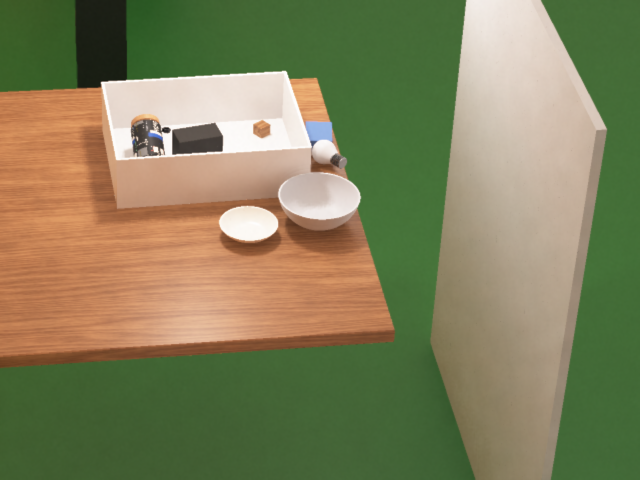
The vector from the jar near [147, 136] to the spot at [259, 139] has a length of 0.28 m.
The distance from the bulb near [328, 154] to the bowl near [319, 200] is 0.14 m.
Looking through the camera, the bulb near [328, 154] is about 4.14 m away.
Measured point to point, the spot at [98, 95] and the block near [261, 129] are 0.40 m apart.
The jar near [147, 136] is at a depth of 4.08 m.
